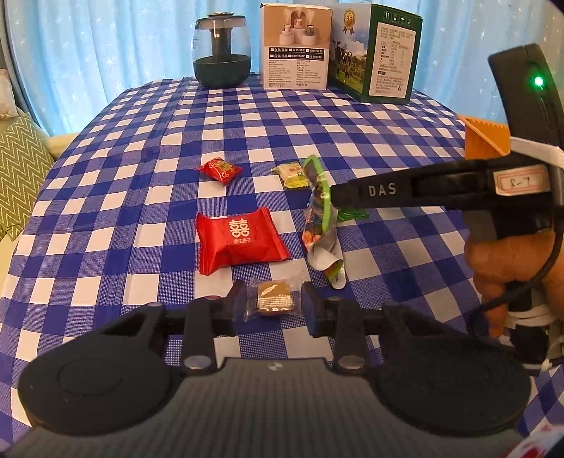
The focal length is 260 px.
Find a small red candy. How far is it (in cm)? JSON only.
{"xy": [241, 239], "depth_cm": 18.3}
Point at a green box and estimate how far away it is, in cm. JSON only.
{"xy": [380, 75], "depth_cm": 41.6}
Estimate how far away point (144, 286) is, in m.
0.177
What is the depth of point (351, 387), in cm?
5.0
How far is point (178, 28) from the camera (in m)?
0.620
